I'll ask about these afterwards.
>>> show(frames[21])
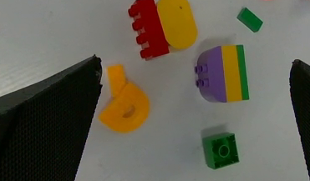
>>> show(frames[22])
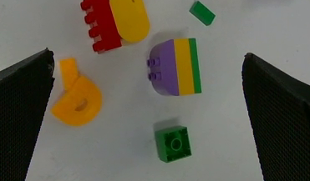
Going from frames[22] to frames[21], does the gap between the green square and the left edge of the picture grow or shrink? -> grow
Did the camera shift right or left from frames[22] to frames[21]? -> left
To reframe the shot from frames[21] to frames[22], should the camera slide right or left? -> right
